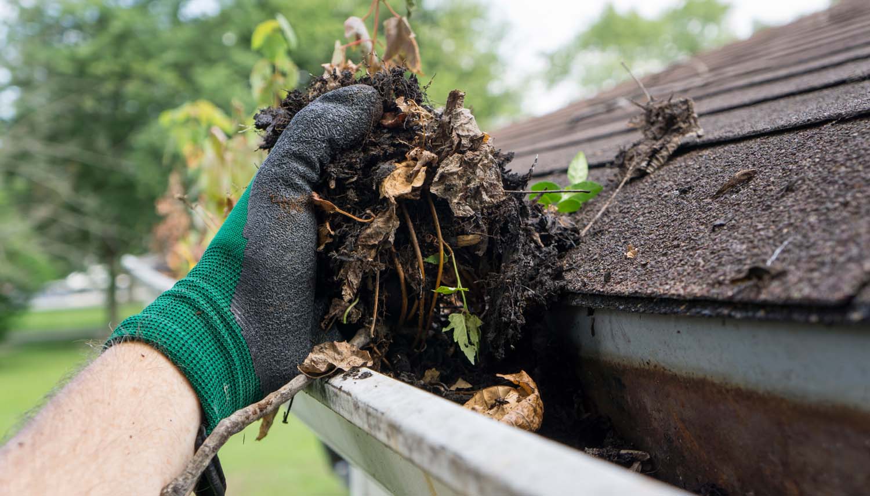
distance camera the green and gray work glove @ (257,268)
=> About 354 mm.
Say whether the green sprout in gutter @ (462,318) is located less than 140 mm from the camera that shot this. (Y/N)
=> N
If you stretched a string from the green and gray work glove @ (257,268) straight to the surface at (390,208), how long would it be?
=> Around 77 mm, point to point.
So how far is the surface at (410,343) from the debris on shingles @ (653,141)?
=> About 225 mm, straight-line.
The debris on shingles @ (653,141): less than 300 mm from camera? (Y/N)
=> N
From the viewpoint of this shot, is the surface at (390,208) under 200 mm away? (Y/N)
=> N
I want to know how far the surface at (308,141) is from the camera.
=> Maybe 364 mm.
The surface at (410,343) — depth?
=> The depth is 378 mm.
